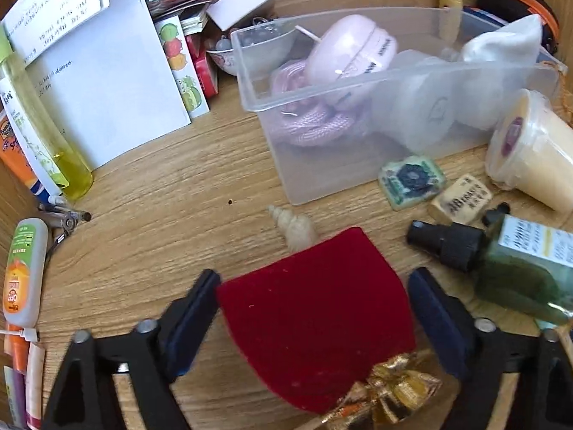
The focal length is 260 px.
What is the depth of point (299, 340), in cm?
8.8
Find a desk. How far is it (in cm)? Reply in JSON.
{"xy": [153, 190], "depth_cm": 17.9}
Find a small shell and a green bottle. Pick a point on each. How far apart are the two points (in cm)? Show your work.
Small shell: pixel (293, 224), depth ≈ 14.6 cm
Green bottle: pixel (527, 267), depth ≈ 7.6 cm
Difference across the image ≈ 9.8 cm
Depth difference = 14.6 − 7.6 = 7.0 cm
Distance = √(difference across the image² + depth difference²) = √(9.8² + 7.0²) = 12.0 cm
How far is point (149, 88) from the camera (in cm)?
19.1
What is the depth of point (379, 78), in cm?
10.1
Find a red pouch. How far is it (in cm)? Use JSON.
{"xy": [315, 309], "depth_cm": 9.3}
